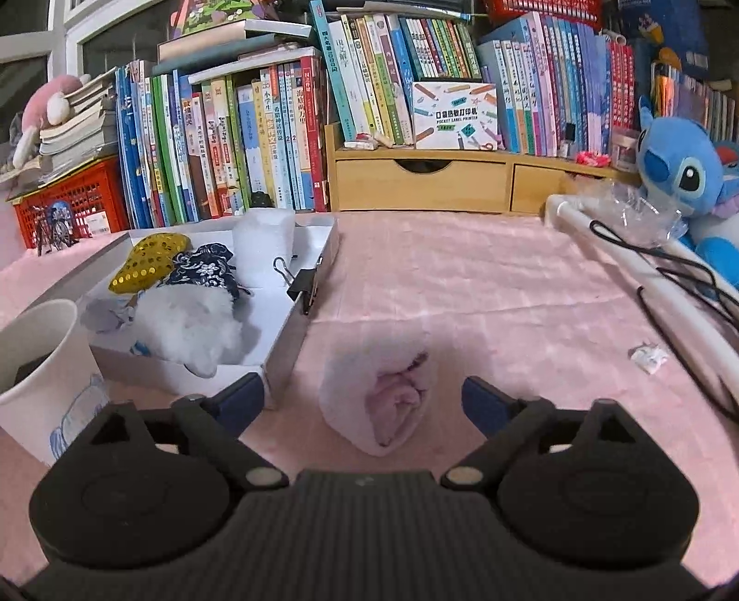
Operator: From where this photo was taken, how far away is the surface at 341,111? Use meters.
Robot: 0.441
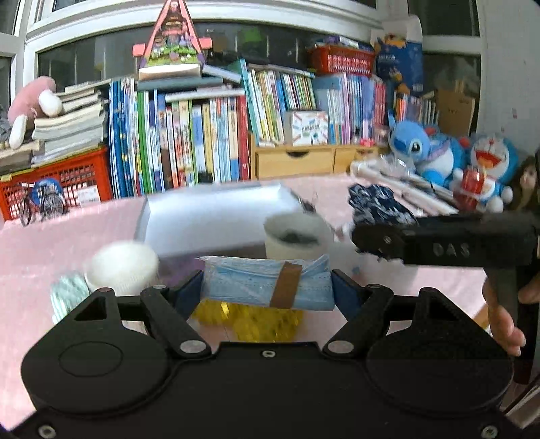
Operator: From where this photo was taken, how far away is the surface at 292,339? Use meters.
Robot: 0.233
